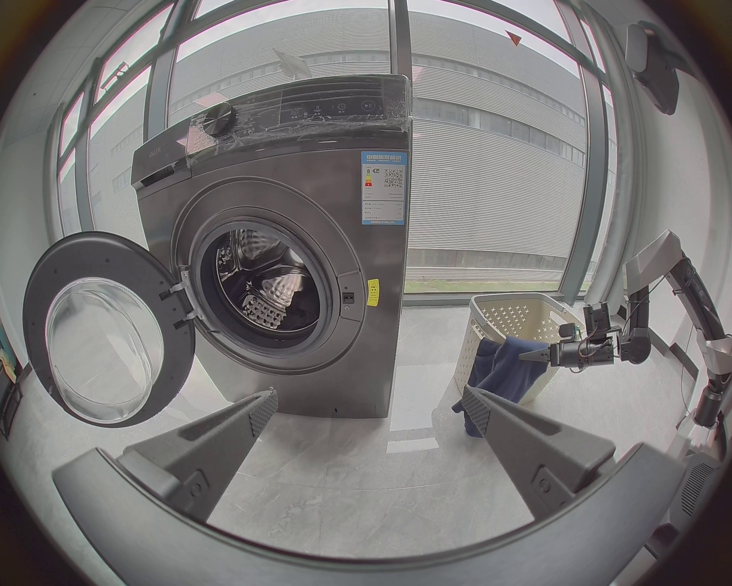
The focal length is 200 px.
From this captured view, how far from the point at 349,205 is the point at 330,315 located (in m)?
0.211

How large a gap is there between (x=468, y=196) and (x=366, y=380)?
42.98 inches

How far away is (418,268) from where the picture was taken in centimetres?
119.6

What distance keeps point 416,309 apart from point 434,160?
85.8 cm

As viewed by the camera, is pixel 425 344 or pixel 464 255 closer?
pixel 425 344

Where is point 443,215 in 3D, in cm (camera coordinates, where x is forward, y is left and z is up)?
(104.2, -44.1, 43.5)

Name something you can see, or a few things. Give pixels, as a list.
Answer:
- shiny steel drum [262,282]

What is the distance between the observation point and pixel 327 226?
0.309 m

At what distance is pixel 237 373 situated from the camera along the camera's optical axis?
494 mm

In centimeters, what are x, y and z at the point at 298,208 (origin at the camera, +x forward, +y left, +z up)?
(29.5, 10.9, 13.5)

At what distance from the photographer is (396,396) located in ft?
2.198

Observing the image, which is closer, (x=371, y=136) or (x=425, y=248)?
(x=371, y=136)

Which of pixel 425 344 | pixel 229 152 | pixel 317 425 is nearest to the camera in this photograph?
pixel 229 152

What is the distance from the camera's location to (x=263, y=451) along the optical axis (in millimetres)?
466

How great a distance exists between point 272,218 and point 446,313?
1.089 metres

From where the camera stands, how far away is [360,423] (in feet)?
1.898

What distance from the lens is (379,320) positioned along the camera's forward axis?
389mm

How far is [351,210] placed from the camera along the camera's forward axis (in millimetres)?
292
